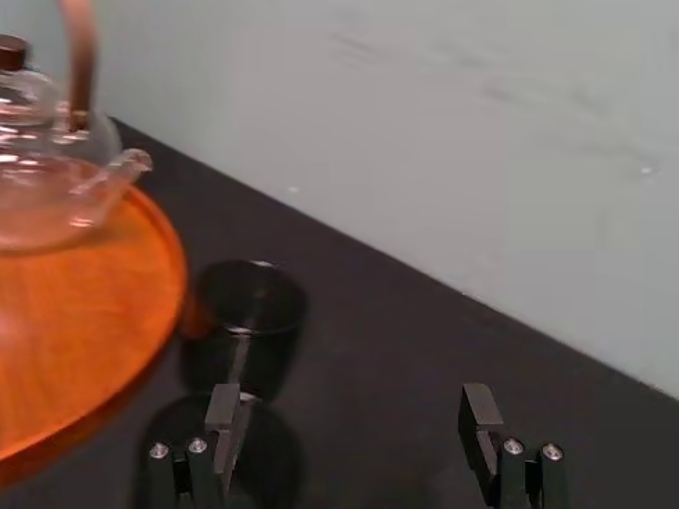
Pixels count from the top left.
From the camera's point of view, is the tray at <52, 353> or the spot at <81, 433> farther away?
tray at <52, 353>
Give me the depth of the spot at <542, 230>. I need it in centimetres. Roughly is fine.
46
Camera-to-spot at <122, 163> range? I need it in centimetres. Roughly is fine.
33
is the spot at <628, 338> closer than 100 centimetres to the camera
Yep
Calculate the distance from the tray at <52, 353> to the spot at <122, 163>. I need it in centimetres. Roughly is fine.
12
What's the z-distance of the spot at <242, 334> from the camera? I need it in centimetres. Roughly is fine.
27
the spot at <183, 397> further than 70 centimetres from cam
Nope
